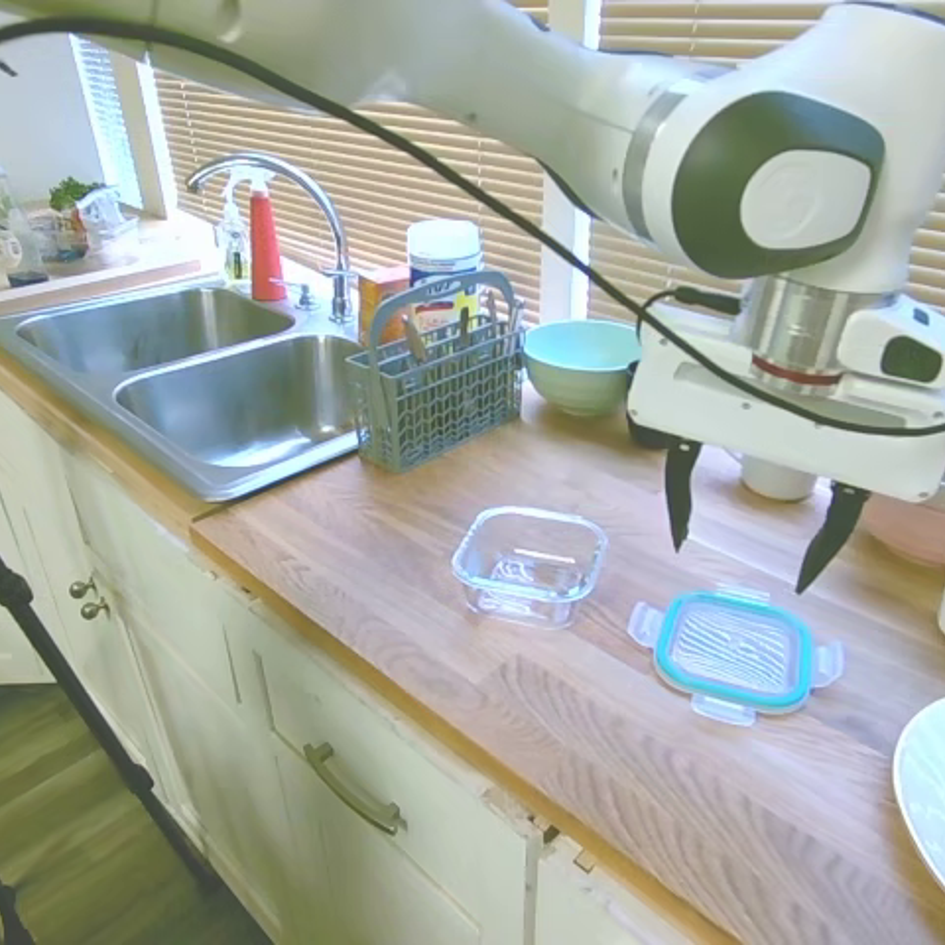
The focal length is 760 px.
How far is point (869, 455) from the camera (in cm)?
46.6
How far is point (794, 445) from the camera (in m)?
0.48
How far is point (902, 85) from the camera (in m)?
0.36
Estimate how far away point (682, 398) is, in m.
0.51
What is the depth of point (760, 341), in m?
0.45
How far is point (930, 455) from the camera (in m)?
0.45
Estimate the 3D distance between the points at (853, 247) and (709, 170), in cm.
10.8
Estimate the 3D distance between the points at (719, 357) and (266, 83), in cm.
31.3
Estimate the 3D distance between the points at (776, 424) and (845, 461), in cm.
4.7
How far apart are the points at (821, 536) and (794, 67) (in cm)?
29.1
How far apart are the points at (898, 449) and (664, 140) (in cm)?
23.6
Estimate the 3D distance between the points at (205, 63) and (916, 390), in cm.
38.6
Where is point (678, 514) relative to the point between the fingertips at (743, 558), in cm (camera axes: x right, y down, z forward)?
-4.8, -3.2, -0.4
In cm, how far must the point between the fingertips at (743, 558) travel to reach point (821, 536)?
6.4
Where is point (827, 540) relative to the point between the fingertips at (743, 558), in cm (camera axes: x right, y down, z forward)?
4.1, -1.7, -4.9
